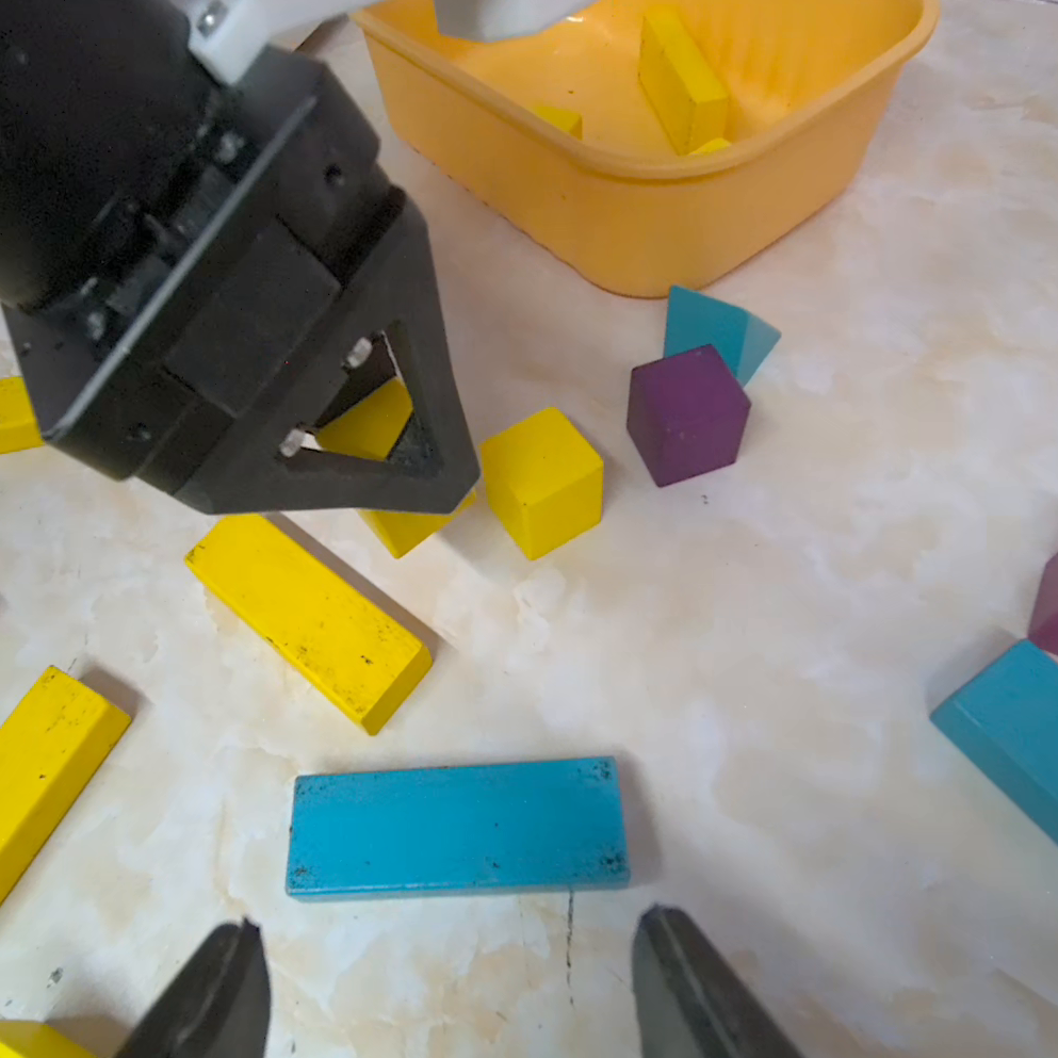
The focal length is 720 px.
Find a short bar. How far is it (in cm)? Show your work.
Pixel: (311, 617)
Edge pixels: (277, 650), (342, 577)
Size in pixels = √((342 - 277)² + (650 - 577)²) = 98 px
Physical size ≈ 3.0 cm
Depth = focal length × physical size / size in pixels = 720 × 3.0 / 98 = 22.0 cm
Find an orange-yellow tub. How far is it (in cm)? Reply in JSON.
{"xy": [647, 200], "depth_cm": 25.4}
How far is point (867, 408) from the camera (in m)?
0.259
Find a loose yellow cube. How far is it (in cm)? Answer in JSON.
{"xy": [541, 479], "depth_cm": 22.6}
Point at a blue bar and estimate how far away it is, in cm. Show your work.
Pixel: (453, 824)
Edge pixels: (289, 838), (626, 821)
Size in pixels = √((626 - 289)² + (838 - 821)²) = 337 px
Physical size ≈ 9.1 cm
Depth = focal length × physical size / size in pixels = 720 × 9.1 / 337 = 19.4 cm
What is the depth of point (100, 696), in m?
0.228
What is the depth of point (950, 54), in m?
0.360
